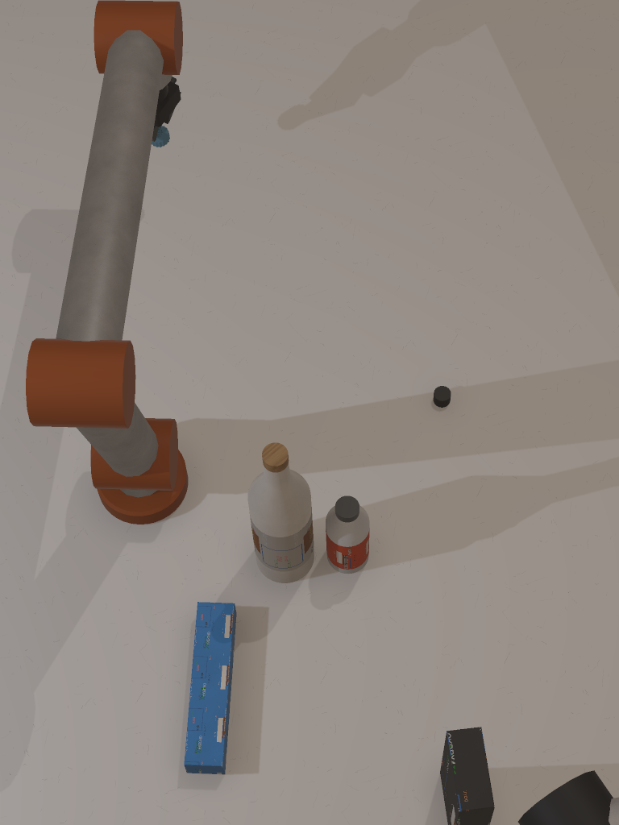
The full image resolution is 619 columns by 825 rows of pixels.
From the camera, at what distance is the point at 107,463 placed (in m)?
2.114

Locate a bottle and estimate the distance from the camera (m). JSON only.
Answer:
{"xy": [281, 518], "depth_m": 1.996}

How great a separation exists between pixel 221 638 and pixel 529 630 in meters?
0.389

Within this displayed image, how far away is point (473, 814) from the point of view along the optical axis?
1874mm

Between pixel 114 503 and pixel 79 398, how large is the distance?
490 millimetres

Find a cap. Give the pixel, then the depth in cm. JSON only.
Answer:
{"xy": [442, 396], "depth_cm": 226.5}

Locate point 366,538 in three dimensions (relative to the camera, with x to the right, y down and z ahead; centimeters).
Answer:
(7.1, 15.7, 210.2)

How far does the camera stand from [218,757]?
2.027 metres

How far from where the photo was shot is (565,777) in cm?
204.3

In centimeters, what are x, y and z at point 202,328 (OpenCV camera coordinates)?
(-14.9, -11.7, 234.6)

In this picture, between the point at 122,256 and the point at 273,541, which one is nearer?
the point at 122,256

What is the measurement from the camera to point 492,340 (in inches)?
91.56

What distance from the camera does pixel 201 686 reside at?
6.786 feet

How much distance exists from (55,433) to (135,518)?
18.2cm

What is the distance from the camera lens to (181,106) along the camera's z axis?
2.524 metres

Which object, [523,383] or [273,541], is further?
[523,383]

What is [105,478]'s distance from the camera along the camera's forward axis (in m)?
2.125

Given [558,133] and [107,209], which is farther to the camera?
[558,133]

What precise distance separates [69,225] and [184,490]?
467mm
